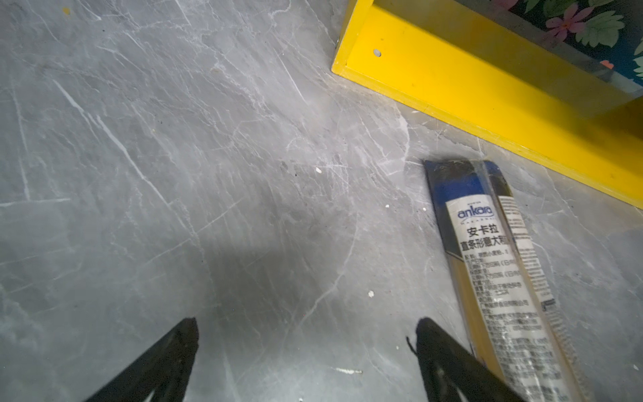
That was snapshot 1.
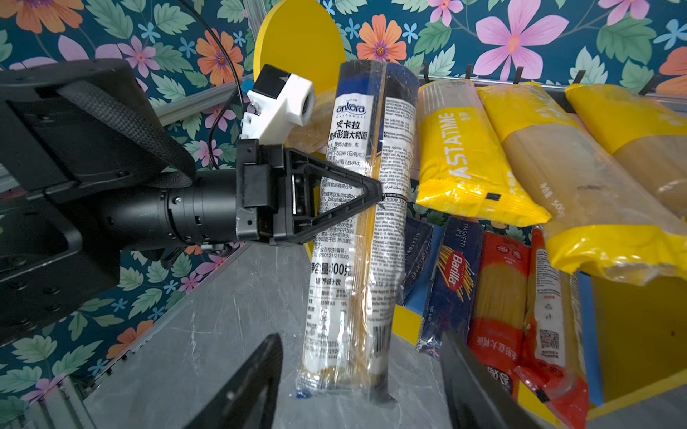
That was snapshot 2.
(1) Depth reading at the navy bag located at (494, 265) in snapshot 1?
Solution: 0.174 metres
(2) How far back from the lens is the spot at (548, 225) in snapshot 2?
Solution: 0.167 metres
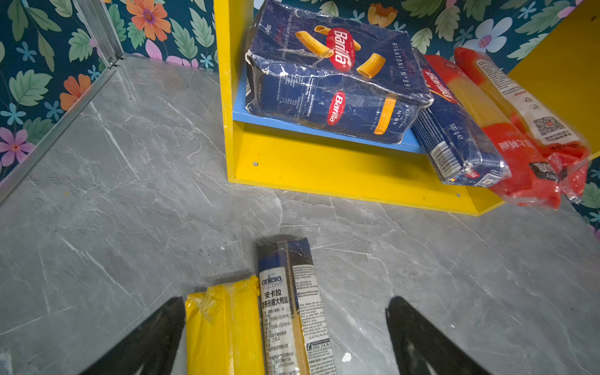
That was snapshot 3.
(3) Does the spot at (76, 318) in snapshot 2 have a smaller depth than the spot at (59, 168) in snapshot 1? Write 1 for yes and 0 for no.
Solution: 0
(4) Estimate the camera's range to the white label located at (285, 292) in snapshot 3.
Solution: 0.264 metres
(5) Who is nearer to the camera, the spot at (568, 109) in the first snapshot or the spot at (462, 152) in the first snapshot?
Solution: the spot at (462, 152) in the first snapshot
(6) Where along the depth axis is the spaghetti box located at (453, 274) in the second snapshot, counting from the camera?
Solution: 0.408 metres
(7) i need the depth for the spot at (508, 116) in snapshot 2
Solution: 0.268 metres
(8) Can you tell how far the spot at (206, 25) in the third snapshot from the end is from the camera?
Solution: 0.216 metres
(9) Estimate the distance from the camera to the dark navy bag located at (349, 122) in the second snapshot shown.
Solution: 0.214 metres
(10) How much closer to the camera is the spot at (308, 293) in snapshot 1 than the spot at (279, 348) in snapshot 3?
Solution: 0.073 metres
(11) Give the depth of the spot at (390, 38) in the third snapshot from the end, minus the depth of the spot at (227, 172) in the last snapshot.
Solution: -0.088 metres
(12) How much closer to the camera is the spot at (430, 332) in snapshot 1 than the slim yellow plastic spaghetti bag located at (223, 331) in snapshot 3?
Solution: 0.152 metres
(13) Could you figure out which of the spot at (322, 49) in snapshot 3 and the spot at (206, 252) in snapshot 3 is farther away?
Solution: the spot at (206, 252) in snapshot 3
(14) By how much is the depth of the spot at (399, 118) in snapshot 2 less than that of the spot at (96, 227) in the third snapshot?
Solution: 0.072 metres
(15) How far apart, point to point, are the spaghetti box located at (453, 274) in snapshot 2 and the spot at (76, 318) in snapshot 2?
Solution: 0.775 metres
